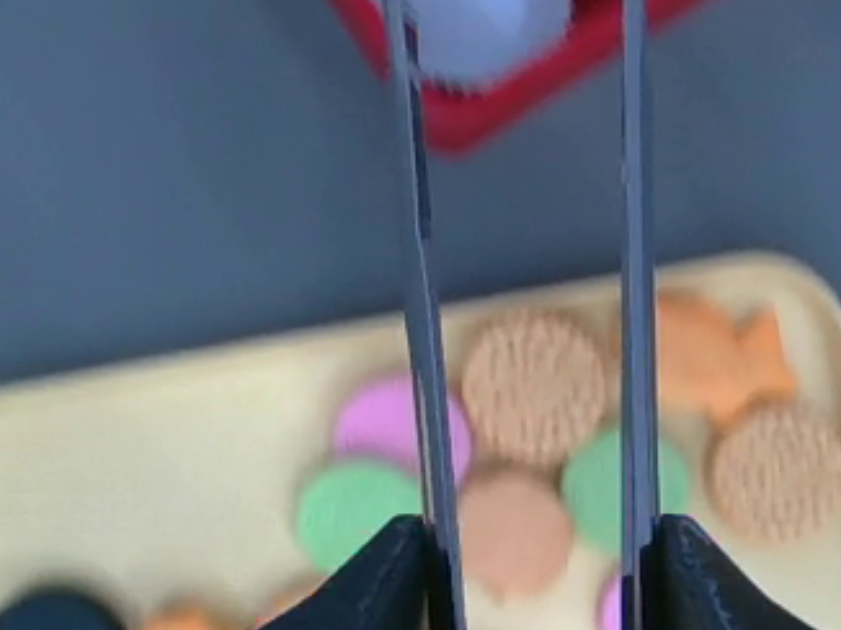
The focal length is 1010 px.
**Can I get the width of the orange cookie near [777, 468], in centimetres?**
4.8

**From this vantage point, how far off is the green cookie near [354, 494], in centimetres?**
32.3

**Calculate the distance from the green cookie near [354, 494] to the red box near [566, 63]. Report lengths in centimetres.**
14.7

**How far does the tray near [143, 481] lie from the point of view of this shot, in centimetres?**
32.9

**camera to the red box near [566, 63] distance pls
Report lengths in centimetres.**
29.0

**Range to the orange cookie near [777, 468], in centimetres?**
33.8

